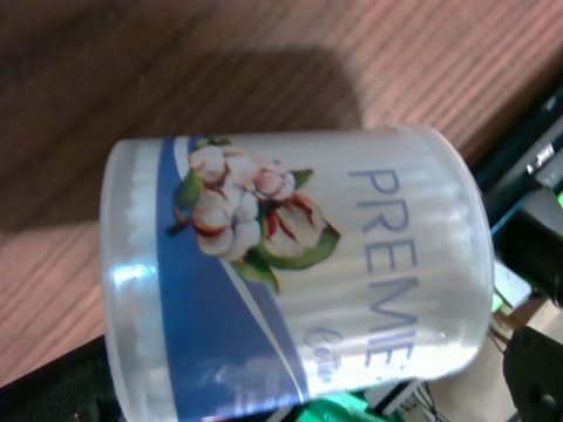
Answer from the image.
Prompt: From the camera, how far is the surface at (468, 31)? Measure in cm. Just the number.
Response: 13.9

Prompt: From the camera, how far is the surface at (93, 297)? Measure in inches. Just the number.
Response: 5.7

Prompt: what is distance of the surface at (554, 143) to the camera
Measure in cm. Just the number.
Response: 15.0

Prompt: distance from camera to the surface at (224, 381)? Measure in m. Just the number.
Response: 0.070

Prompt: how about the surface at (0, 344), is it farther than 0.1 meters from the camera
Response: yes

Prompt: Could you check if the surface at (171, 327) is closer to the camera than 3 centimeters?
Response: no

